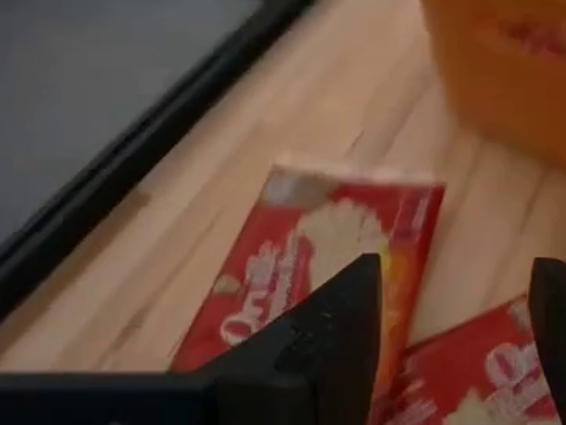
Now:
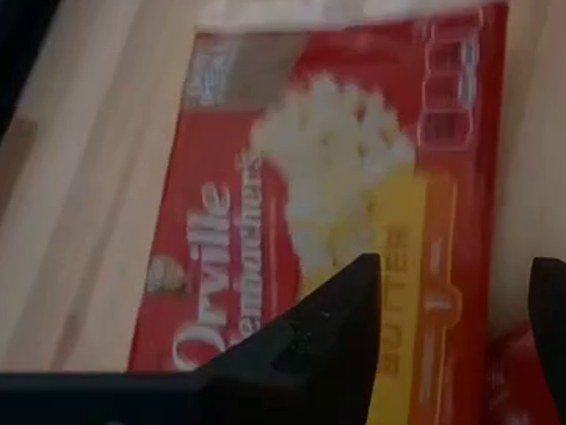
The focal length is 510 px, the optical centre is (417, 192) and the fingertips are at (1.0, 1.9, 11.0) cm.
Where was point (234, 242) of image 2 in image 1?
[275, 274]
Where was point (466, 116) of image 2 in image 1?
[416, 231]
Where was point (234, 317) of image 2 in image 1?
[265, 314]
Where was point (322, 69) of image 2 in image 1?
[346, 197]
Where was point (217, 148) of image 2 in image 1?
[276, 224]
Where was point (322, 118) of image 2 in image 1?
[341, 220]
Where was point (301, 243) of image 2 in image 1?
[315, 280]
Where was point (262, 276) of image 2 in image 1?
[288, 294]
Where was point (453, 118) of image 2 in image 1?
[410, 230]
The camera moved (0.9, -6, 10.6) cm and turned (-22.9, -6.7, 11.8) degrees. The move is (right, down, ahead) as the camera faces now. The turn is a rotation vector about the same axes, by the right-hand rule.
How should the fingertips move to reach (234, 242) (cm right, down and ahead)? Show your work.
In image 1: (275, 274)
Lens distortion: small
Without the rotation = (275, 274) rotated by (22.9, 6.7, -11.8) degrees = (335, 90)
Disparity in y = 90 - 242 = -152 px
Pixels from centre = 90 - 192 = -102 px
Depth = (focal length * move down - pixels from centre * move ahead) / disparity = (510 * (-6) - (-102) * 10.6) / (-152) = (-3060 - (-1081.2)) / (-152) = -1978.8 / (-152) = 13.0 cm
Right of the camera = (x - centre x) * depth / focal length = (234 - 417) * 13.0 / 510 = -4.7 cm
Down from the camera = (y - centre y) * depth / focal length = (242 - 192) * 13.0 / 510 = 1.3 cm
Offset = (right, down, depth) - fingertips = (-4.7, 1.3, 13.0) - (1.0, 1.9, 11.0) = (-5.7, -0.6, 2.0) cm
Would closing now pinch that exact spot? no
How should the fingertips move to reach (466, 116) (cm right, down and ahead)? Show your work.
In image 1: (416, 231)
Lens distortion: small
Without the rotation = (416, 231) rotated by (22.9, 6.7, -11.8) degrees = (464, 15)
Disparity in y = 15 - 116 = -101 px
Pixels from centre = 15 - 192 = -177 px
Depth = (focal length * move down - pixels from centre * move ahead) / disparity = (510 * (-6) - (-177) * 10.6) / (-101) = (-3060 - (-1876.2)) / (-101) = -1183.8 / (-101) = 11.7 cm
Right of the camera = (x - centre x) * depth / focal length = (466 - 417) * 11.7 / 510 = 1.1 cm
Down from the camera = (y - centre y) * depth / focal length = (116 - 192) * 11.7 / 510 = -1.7 cm
Offset = (right, down, depth) - fingertips = (1.1, -1.7, 11.7) - (1.0, 1.9, 11.0) = (0.1, -3.6, 0.7) cm
Would closing now pinch that exact spot? no
